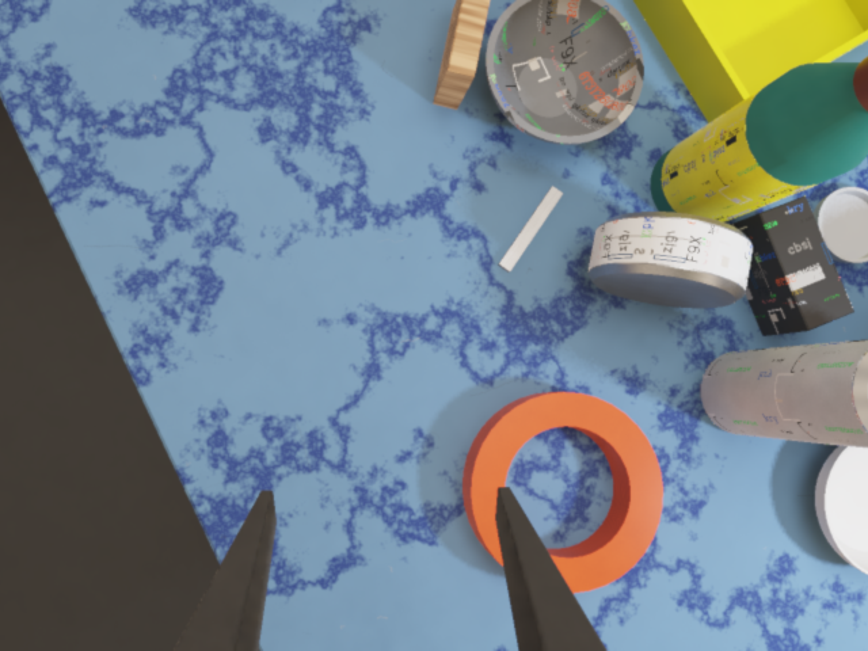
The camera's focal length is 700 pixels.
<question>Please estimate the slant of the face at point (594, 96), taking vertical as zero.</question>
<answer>47 deg</answer>
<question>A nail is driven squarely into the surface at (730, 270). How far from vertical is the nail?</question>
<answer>22 deg</answer>
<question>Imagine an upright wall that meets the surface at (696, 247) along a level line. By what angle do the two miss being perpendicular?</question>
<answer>8 deg</answer>
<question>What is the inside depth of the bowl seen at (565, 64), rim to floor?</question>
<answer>3 centimeters</answer>
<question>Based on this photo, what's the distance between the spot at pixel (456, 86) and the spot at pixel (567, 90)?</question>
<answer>9 centimeters</answer>
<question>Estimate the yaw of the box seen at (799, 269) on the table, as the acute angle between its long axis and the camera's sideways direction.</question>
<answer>69 deg</answer>
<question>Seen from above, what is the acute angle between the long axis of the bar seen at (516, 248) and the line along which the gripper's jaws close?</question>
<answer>54 deg</answer>
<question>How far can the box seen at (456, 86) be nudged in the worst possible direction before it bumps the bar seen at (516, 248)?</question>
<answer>8 centimeters</answer>
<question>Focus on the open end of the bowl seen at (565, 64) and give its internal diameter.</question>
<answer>9 centimeters</answer>
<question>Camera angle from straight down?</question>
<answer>11 deg</answer>
